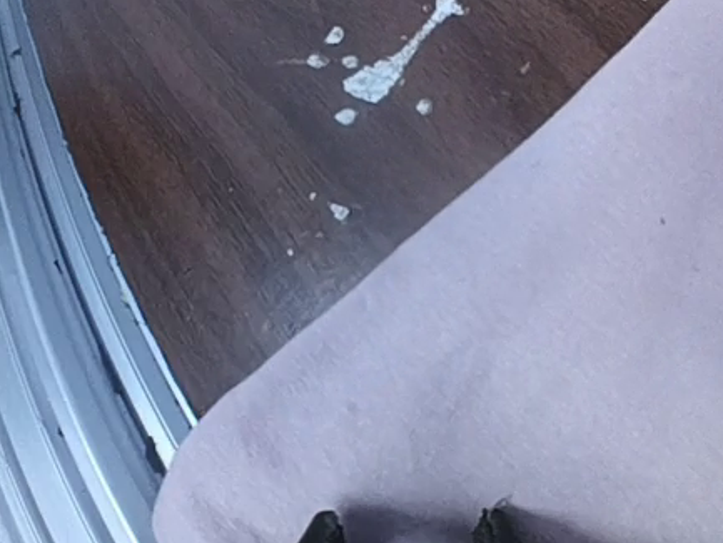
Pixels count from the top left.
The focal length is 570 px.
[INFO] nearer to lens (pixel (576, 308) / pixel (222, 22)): pixel (576, 308)
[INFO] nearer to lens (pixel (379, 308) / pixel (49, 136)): pixel (379, 308)
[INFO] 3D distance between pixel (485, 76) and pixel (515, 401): 0.06 metres
